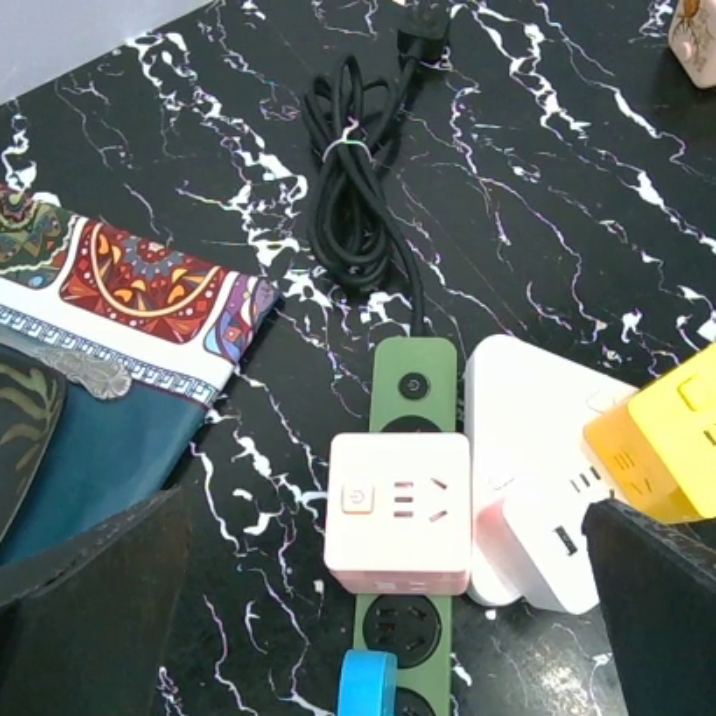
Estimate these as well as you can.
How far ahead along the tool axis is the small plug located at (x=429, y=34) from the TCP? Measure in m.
0.44
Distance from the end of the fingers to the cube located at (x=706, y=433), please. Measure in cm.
19
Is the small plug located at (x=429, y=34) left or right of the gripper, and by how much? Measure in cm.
right by 2
